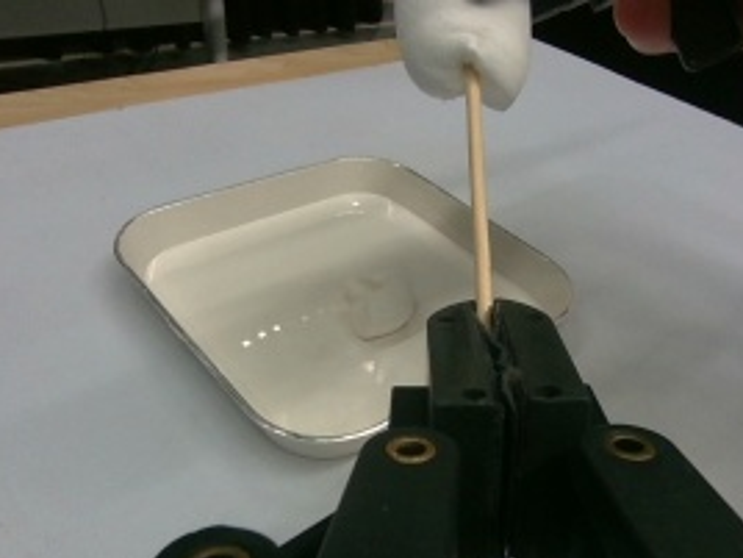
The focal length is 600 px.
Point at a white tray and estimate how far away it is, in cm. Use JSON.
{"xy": [298, 267], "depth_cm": 27.1}
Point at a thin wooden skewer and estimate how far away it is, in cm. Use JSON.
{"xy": [486, 309], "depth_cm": 11.3}
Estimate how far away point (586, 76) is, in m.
0.52
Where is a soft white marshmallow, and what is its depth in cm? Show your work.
Location: (458, 34)
Edge pixels: (403, 55), (528, 55)
Apparent span = 528 - 403 = 125 px
Real span ≈ 3.2 cm
Depth = focal length · real span / apparent span = 600 · 3.2 / 125 = 15.4 cm
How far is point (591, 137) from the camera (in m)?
0.43
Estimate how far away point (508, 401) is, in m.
0.08
